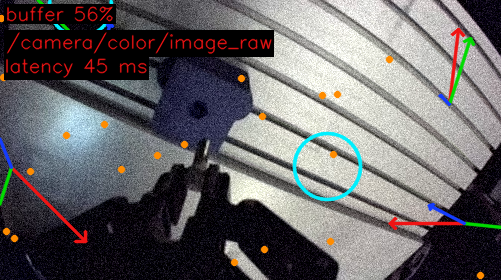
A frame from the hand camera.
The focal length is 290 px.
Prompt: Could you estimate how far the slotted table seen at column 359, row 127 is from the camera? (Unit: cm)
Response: I'd estimate 35.6 cm.

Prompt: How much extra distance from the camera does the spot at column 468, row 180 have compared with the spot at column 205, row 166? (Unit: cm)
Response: My estimate is 23.7 cm.

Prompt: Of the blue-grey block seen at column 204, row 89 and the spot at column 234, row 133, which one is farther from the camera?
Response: The spot at column 234, row 133 is further away.

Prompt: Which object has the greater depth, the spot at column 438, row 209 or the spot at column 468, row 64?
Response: The spot at column 438, row 209 sits farther back.

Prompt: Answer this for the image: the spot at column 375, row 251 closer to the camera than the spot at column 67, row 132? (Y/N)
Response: N

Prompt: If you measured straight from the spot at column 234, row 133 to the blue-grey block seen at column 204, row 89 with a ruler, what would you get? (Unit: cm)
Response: approx 10.9 cm

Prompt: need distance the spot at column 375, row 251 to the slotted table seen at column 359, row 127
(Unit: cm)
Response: Roughly 26.2 cm.

